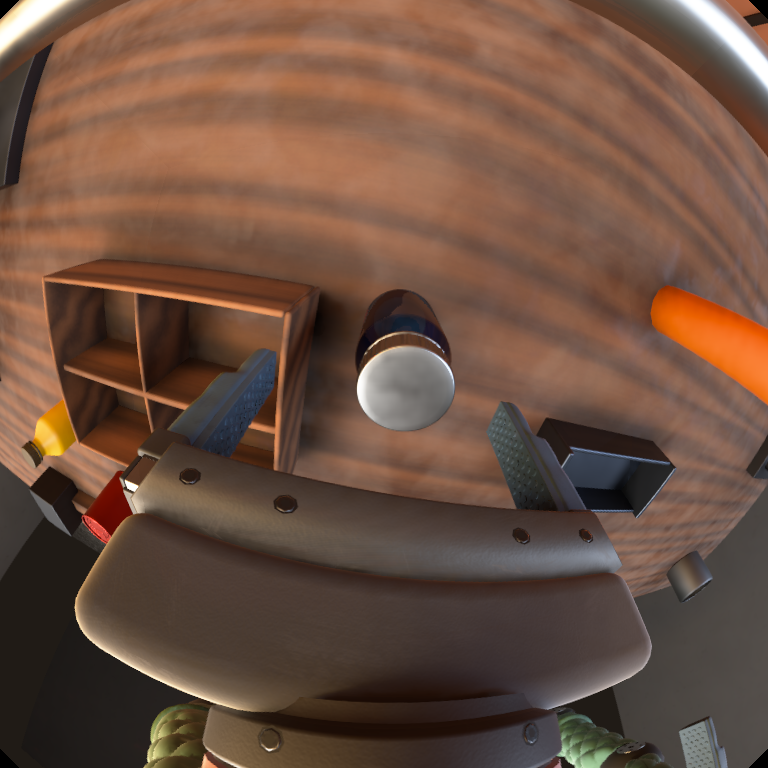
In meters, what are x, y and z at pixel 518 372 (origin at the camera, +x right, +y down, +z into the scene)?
(0.112, -0.010, 0.250)

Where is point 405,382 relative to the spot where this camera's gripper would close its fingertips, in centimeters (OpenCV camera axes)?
(0.7, -0.6, -1.5)

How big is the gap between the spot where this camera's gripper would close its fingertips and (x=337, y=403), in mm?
122

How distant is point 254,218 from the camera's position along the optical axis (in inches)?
7.74

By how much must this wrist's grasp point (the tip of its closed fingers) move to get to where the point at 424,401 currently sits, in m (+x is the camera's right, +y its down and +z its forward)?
(0.016, 0.003, -0.011)

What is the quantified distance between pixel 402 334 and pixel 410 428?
0.144ft

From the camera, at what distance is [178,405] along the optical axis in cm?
19.3

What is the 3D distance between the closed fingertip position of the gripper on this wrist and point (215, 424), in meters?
0.08

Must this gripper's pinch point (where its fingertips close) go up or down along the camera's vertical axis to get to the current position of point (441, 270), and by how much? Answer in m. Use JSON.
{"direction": "up", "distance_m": 0.085}

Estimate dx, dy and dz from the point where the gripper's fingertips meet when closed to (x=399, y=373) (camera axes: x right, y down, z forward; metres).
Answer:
(0.005, -0.009, -0.017)

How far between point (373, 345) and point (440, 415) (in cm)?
4.4

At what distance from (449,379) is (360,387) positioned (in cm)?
3.9

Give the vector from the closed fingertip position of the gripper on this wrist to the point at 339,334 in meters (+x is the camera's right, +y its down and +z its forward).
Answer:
(-0.036, -0.042, 0.086)

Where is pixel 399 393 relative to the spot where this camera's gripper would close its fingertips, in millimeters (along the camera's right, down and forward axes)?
(5, -1, -13)

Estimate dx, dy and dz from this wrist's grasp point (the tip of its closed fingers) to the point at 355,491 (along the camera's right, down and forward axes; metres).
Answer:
(-0.008, 0.017, -0.089)

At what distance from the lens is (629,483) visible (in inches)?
11.87

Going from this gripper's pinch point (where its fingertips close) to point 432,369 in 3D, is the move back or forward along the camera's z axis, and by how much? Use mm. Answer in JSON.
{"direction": "back", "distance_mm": 19}

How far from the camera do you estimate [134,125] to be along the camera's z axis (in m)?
0.15

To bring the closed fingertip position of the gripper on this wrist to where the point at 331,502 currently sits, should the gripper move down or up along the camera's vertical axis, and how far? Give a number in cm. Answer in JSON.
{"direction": "down", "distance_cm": 1.8}

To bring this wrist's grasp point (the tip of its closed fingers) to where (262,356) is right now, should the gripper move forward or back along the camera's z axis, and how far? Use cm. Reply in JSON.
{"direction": "back", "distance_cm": 1.9}
